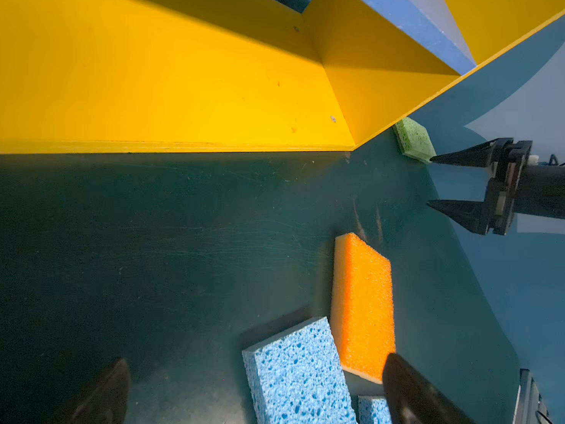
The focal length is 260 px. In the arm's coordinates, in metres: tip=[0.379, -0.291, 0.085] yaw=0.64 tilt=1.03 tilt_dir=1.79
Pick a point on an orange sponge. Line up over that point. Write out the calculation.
Orange sponge: pixel (361, 311)
Going straight down, the gripper lands at: (179, 359)
Offset right in the picture ≈ 0.154 m
Offset up in the picture ≈ 0.031 m
Picture right, in the arm's axes = (cos(yaw), sin(yaw)) = (cos(0.64), sin(0.64)) = (0.802, 0.597)
Picture up, in the arm's axes = (-sin(yaw), cos(yaw)) = (-0.597, 0.802)
Move = offset right × picture right + offset up × picture up = 0.154 × (0.802, 0.597) + 0.031 × (-0.597, 0.802) = (0.105, 0.117) m
Goal = tip + move = (0.379, -0.291) + (0.105, 0.117) = (0.484, -0.174) m
Distance to move = √(0.105² + 0.117²) = 0.157 m
Lined up already (within 0.02 m)? 0.157 ≥ 0.02, so no
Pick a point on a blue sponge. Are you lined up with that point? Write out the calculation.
Blue sponge: pixel (293, 364)
Going straight down, the gripper lands at: (179, 359)
Offset right in the picture ≈ 0.074 m
Offset up in the picture ≈ -0.004 m
Picture right, in the arm's axes = (cos(yaw), sin(yaw)) = (cos(0.64), sin(0.64)) = (0.802, 0.597)
Picture up, in the arm's axes = (-sin(yaw), cos(yaw)) = (-0.597, 0.802)
Move = offset right × picture right + offset up × picture up = 0.074 × (0.802, 0.597) + (-0.004) × (-0.597, 0.802) = (0.062, 0.041) m
Goal = tip + move = (0.379, -0.291) + (0.062, 0.041) = (0.441, -0.250) m
Distance to move = √(0.062² + 0.041²) = 0.074 m
Lined up (within 0.02 m)? 0.074 ≥ 0.02, so no
